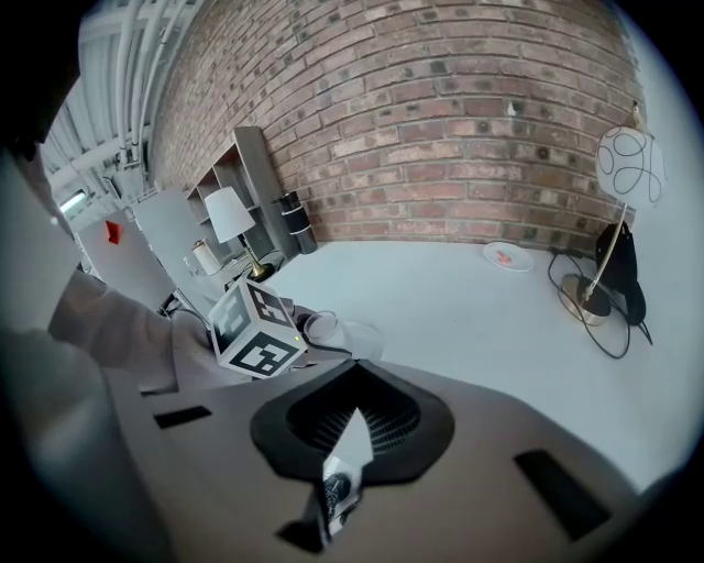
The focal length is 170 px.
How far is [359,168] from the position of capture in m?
0.478

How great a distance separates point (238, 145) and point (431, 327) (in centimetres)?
82.6

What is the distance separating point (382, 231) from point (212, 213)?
61.7cm

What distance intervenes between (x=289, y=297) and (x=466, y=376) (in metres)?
0.456

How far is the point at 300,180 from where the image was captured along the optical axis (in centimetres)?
58.9

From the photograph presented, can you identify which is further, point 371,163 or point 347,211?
point 347,211

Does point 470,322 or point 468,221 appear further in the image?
point 468,221

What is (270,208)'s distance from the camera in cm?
59.8

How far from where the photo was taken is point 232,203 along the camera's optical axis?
47.3cm

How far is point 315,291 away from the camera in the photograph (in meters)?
0.459

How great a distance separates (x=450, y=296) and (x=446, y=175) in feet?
1.107

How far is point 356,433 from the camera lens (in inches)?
7.05

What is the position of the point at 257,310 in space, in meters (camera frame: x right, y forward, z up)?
(-0.088, 0.135, -0.027)

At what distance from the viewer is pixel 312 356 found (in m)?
0.202

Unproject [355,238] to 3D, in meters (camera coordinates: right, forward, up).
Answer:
(-0.002, 0.660, 0.171)

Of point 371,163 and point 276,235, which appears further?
point 276,235

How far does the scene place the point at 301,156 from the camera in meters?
0.518

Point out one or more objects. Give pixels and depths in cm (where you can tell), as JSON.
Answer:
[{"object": "brick wall", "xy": [440, 122]}, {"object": "dish", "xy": [358, 338], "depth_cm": 30.0}]
